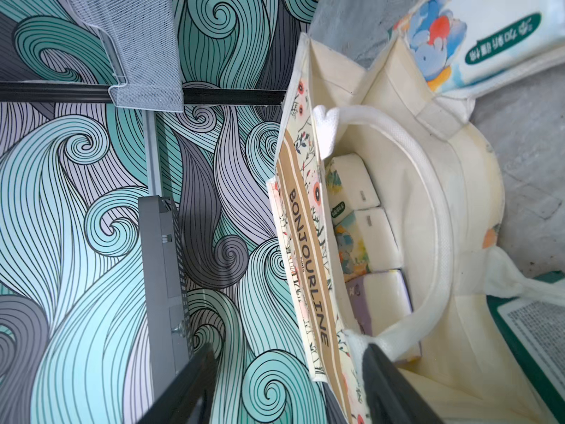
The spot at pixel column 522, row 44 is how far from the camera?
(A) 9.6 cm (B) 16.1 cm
(B) 16.1 cm
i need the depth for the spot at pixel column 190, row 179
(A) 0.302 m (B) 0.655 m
(B) 0.655 m
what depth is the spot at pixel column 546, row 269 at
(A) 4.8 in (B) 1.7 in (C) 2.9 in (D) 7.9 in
(D) 7.9 in
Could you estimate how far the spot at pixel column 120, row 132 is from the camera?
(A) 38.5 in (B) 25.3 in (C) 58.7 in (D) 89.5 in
(B) 25.3 in
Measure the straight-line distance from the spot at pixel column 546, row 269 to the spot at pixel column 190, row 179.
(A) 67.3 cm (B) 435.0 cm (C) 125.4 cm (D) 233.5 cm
(A) 67.3 cm
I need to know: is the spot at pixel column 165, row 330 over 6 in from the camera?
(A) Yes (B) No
(A) Yes
